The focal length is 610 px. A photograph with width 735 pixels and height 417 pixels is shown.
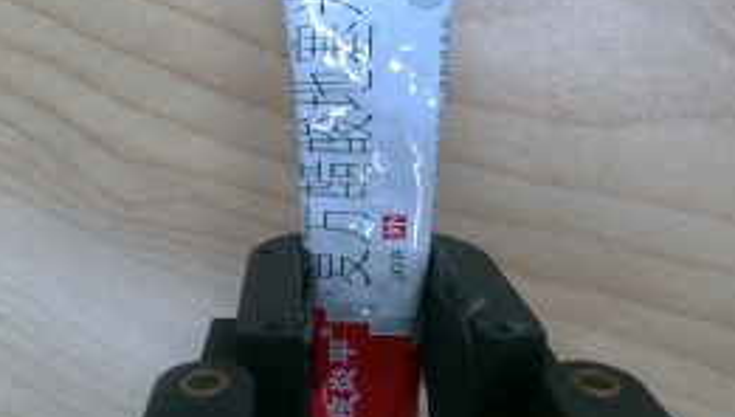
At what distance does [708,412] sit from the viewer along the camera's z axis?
138 millimetres

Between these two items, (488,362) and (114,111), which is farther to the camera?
(114,111)

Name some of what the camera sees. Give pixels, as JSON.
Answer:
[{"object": "tube", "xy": [367, 181]}]

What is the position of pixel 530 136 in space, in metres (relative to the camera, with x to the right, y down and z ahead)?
(0.031, -0.013, 0.121)

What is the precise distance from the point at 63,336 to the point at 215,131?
5.6 cm

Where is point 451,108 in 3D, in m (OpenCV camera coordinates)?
(0.015, -0.019, 0.119)

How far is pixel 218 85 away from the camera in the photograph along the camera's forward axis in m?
0.115

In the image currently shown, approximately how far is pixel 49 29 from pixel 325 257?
0.225 ft

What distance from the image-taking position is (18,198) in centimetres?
11.7

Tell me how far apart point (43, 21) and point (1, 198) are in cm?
3.6

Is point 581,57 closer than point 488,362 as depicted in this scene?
No

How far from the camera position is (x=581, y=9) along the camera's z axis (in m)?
0.116

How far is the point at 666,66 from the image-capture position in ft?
0.393

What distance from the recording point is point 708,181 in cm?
12.5

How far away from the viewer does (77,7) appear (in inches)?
4.32

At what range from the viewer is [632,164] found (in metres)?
0.123

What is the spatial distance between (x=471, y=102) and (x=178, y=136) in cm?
5.6
